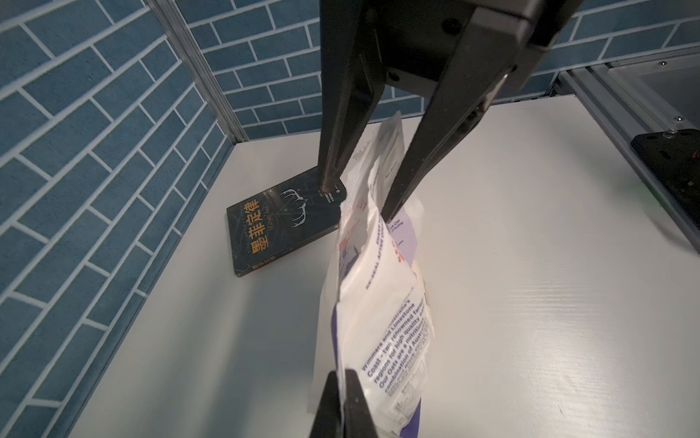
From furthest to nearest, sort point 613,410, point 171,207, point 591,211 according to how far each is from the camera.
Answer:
point 171,207, point 591,211, point 613,410

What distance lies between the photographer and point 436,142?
0.312ft

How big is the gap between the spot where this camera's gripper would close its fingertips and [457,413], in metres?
0.196

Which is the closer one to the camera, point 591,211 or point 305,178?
point 591,211

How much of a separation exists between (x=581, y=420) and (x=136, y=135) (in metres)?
0.640

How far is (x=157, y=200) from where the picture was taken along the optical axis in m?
0.425

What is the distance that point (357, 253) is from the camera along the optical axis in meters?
0.099

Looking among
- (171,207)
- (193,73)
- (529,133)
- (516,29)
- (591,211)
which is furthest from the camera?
(193,73)

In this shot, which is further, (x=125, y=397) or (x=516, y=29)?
(x=125, y=397)

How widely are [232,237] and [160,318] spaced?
0.147m

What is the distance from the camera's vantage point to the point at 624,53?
445 mm

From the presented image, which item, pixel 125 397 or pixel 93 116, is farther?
pixel 93 116

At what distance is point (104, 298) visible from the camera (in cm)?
34.5

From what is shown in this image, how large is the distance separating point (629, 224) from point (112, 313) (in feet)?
2.237

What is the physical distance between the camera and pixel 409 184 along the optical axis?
109 millimetres

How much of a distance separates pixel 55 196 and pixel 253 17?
1.356 feet

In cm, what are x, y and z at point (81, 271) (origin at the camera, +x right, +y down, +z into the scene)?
(-34.3, 4.4, 32.2)

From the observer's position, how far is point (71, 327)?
0.310 m

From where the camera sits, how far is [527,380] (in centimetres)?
22.8

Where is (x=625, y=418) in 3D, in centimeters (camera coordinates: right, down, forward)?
(23.4, 14.1, 20.2)

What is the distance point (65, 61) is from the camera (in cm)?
31.5

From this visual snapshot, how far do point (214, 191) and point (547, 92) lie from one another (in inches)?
28.01

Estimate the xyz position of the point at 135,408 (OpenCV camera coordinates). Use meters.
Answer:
(-0.252, 0.197, 0.297)

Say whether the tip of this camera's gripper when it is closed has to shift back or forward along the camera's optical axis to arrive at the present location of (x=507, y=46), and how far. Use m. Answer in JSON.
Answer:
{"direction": "back", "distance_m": 0.020}

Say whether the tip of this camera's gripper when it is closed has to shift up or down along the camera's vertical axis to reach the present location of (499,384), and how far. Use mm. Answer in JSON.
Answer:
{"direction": "down", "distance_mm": 81}

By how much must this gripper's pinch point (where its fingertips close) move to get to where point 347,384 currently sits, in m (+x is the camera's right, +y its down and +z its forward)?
(0.002, -0.004, -0.015)

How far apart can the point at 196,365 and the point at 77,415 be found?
169 mm
